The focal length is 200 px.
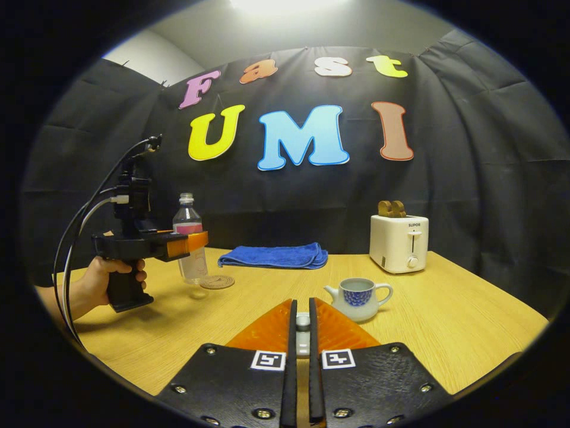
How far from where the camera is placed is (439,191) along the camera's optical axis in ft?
1.863

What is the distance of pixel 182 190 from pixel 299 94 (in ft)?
2.369

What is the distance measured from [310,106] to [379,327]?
2.772 ft

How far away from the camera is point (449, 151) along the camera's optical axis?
1.665 feet

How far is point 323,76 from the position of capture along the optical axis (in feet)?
2.143

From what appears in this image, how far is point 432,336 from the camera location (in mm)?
150

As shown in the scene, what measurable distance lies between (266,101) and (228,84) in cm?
31.6

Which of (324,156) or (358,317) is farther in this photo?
(324,156)

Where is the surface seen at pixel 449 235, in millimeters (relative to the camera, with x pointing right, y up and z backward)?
(635, -89, -525)

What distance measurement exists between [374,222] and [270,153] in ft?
1.570

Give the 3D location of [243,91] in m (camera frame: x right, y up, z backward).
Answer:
(-0.220, 0.685, -0.741)

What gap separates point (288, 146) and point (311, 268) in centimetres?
50.7

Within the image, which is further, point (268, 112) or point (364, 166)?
point (268, 112)

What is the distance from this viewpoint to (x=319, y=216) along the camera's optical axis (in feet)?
2.252

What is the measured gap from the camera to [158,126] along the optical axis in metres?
0.829

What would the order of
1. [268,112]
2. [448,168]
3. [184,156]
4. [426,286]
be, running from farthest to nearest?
[184,156] → [268,112] → [448,168] → [426,286]

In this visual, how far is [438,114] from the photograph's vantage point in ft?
1.681

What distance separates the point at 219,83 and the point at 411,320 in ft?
4.307

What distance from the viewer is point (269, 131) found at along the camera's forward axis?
70.5 cm

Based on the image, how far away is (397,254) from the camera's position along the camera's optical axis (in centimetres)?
40.7

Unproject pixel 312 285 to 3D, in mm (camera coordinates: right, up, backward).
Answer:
(63, -194, -424)

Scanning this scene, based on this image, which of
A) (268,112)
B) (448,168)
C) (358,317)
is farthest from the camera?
(268,112)

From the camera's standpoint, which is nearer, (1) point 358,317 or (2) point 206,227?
(1) point 358,317
